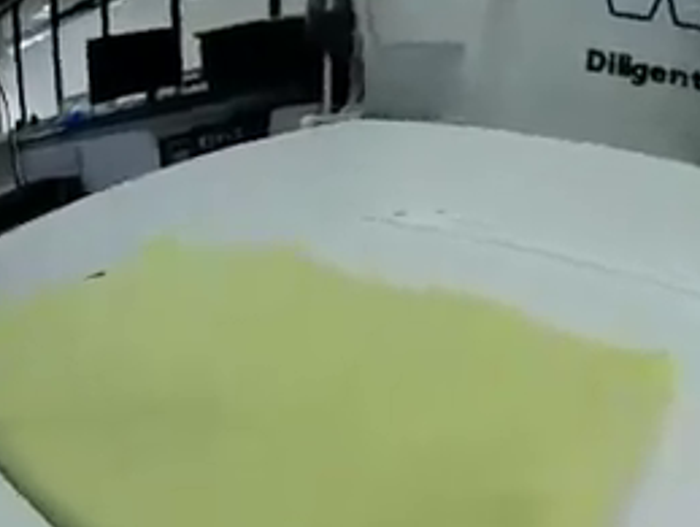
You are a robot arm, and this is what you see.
(1) What distance separates point (x=563, y=379) from the camera (inches)?
Solution: 9.0
(2) From where this photo was taken, how far away is point (x=425, y=339) (inches)?
Solution: 10.5
(3) How far off is point (x=328, y=63) from whoever took this picture (inches)?
Solution: 101.3
(4) Compare point (x=174, y=4) with point (x=339, y=490): which one is closer to the camera?
Solution: point (x=339, y=490)
(5) Is point (x=641, y=501) less than 3.9 in from the camera? Write 1 for yes and 0 for no.
Solution: 0
